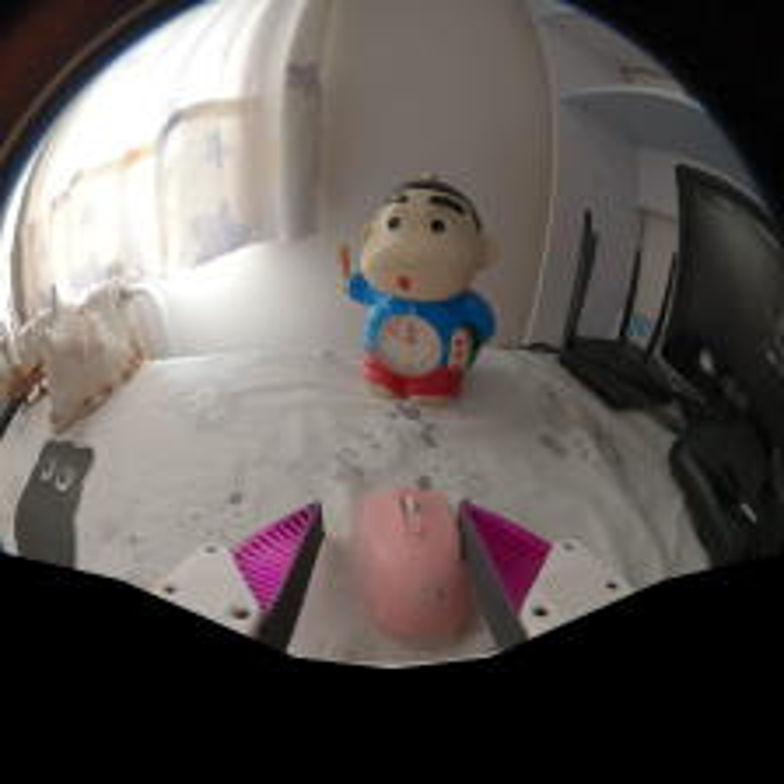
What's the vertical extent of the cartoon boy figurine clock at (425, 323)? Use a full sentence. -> As it sits, the cartoon boy figurine clock at (425, 323) is 20.7 cm tall.
